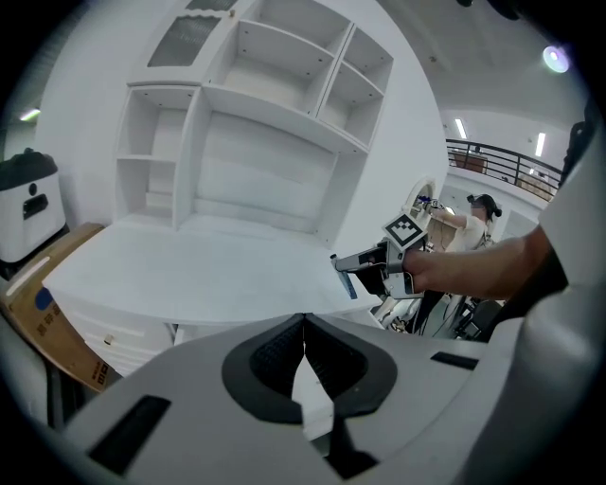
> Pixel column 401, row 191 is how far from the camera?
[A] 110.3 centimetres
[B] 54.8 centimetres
A
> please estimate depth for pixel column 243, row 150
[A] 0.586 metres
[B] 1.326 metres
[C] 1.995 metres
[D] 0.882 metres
A
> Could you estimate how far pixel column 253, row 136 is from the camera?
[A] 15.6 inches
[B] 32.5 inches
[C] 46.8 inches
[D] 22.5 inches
D
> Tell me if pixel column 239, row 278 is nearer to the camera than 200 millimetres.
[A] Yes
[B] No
B
